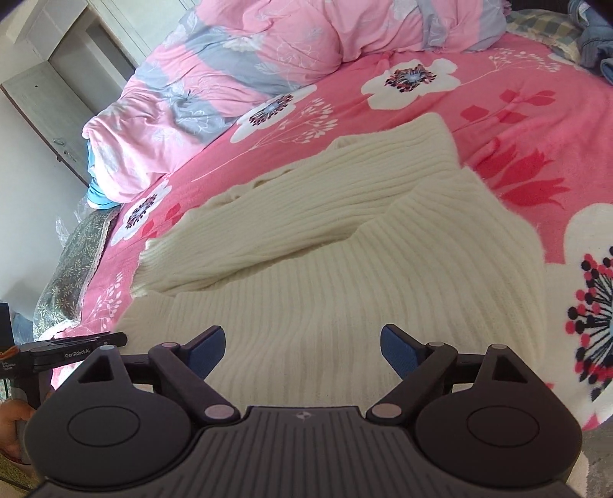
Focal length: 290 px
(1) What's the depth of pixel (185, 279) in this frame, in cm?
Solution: Roughly 35.3 cm.
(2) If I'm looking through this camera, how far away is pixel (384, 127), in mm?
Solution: Roughly 402 mm from the viewpoint.
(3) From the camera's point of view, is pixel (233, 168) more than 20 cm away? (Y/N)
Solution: Y.
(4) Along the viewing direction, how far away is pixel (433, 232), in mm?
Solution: Estimated at 205 mm.
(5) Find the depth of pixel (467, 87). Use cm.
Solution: The camera is 37.8 cm from pixel (467, 87).
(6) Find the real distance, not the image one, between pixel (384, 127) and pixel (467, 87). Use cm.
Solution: It comes to 19.2 cm.
